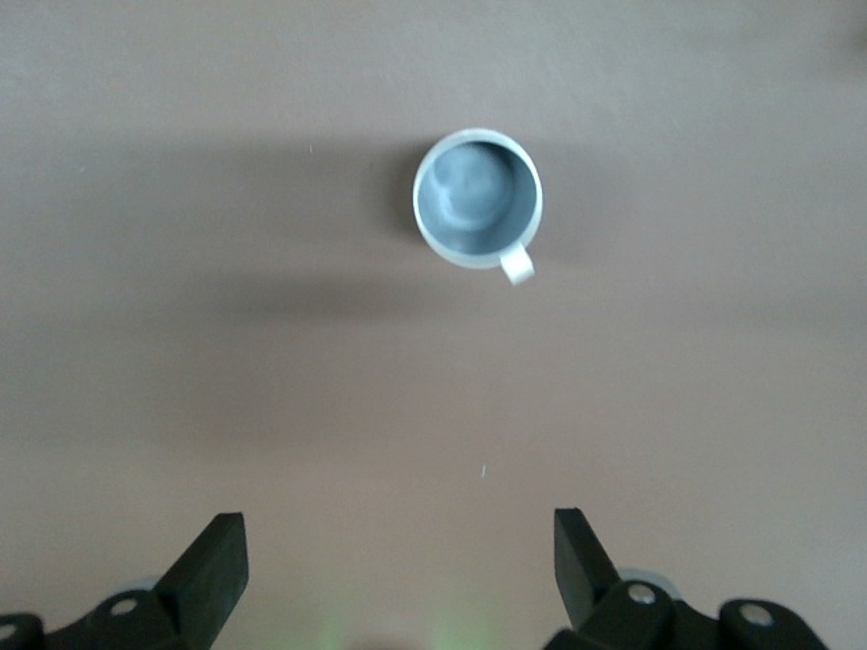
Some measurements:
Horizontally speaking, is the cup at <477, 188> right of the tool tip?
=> yes
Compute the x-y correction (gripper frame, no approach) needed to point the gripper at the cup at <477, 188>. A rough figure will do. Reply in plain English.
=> The in-plane displacement from the gripper axis to the cup at <477, 188> amounts to 4 centimeters right and 14 centimeters up.
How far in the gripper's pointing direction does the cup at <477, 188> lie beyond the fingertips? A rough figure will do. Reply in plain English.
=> To be level with the cup at <477, 188>, the gripper must still advance 26 centimeters.
